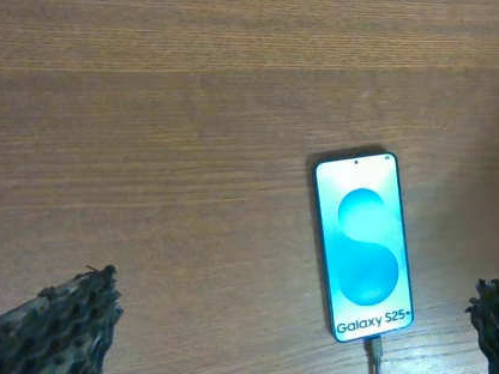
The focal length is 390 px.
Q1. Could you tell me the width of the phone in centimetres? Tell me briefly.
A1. Roughly 7.3 centimetres.

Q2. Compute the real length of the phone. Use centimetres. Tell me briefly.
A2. I'd put the phone at 15.4 centimetres.

